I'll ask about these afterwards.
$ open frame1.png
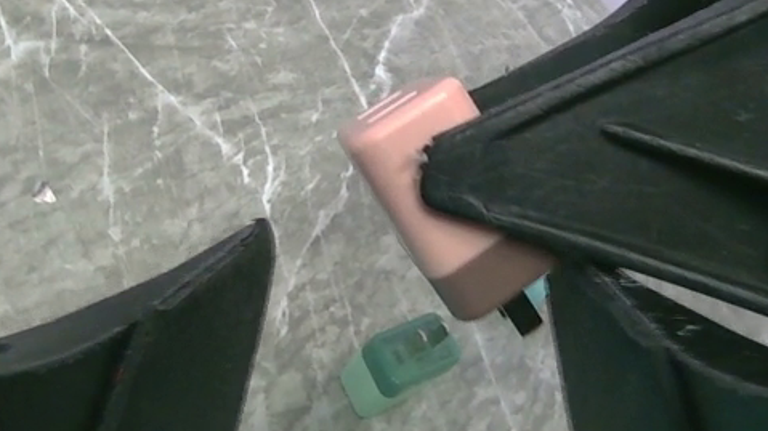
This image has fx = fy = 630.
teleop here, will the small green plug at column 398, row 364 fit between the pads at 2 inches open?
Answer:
Yep
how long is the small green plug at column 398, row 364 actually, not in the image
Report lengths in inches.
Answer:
Approximately 2.2 inches
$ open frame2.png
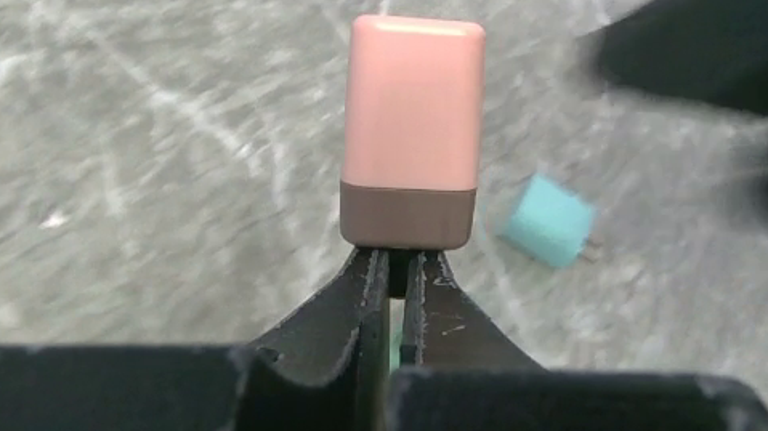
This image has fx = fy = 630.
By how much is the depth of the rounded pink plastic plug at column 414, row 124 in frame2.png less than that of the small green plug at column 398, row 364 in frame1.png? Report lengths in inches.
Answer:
6.0 inches
